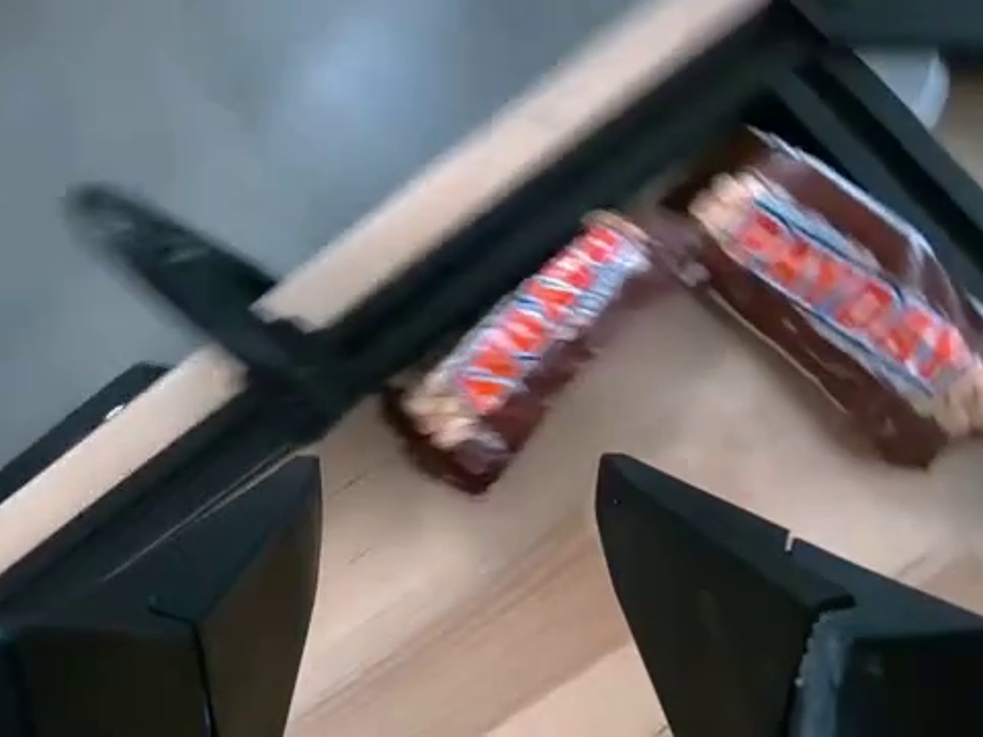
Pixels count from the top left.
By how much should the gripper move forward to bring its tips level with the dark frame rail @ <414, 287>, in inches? 3.0 in
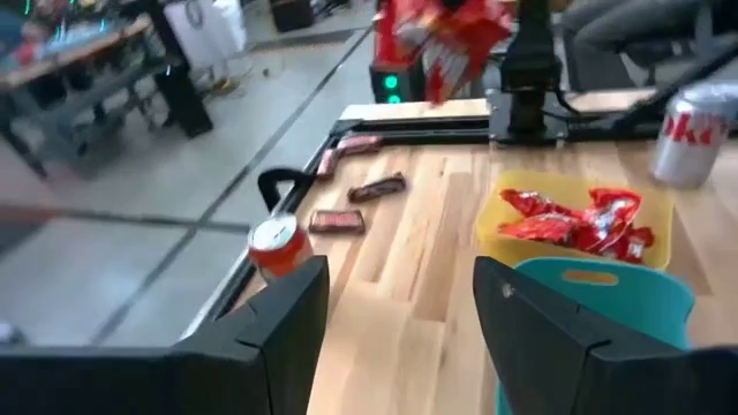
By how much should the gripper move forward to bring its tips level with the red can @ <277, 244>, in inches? 10.2 in
